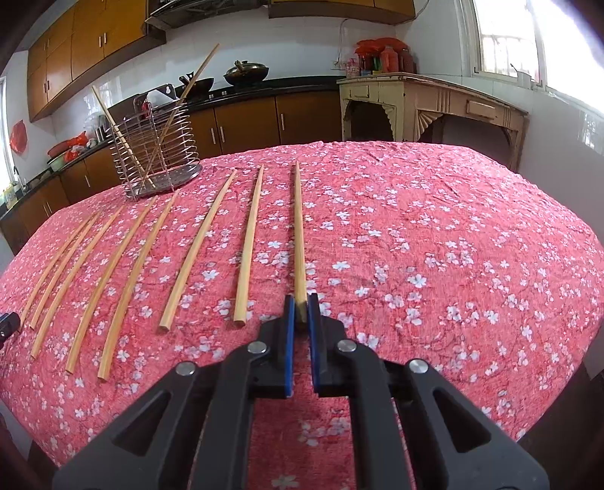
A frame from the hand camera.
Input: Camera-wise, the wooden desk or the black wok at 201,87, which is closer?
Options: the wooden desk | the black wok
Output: the wooden desk
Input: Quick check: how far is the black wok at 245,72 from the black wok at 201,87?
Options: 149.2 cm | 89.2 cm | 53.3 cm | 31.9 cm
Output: 31.9 cm
